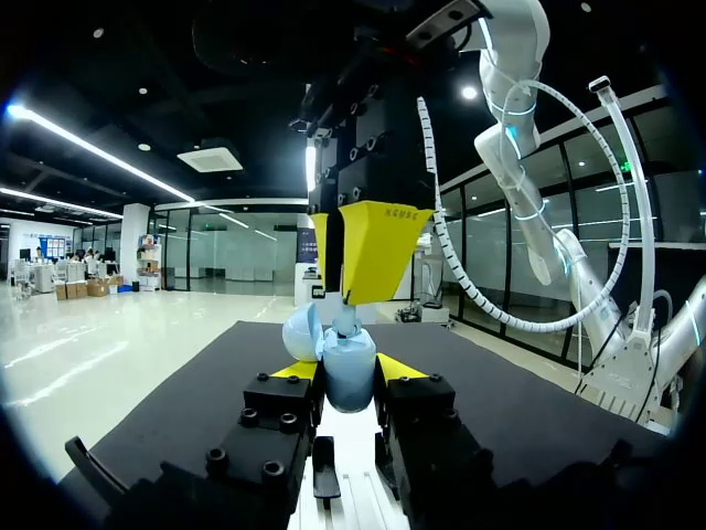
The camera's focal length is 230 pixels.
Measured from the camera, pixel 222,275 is 431.6cm away.
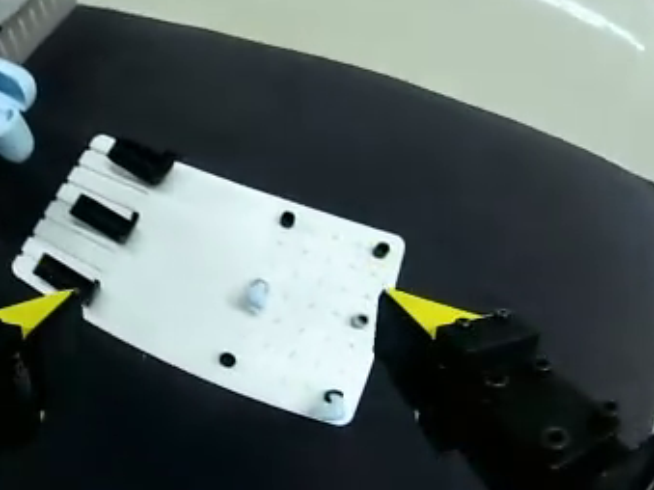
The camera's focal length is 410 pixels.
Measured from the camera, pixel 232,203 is 33.1cm away.
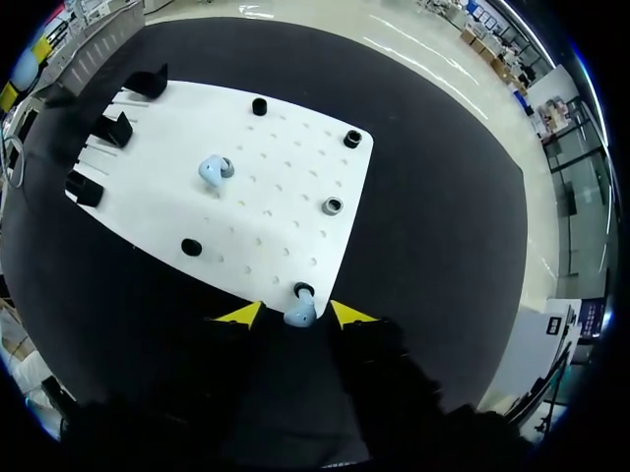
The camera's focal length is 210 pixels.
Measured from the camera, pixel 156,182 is 13.3cm away.
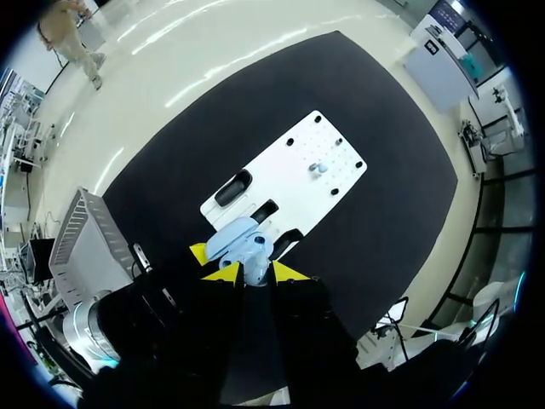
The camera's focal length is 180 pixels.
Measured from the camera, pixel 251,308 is 28.3cm away.
